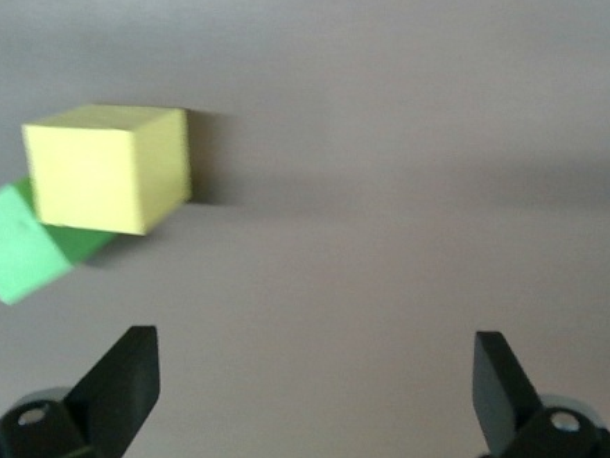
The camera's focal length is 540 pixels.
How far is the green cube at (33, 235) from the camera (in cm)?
30.9
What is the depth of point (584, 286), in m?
0.330
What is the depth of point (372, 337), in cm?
36.4
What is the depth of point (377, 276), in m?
0.350
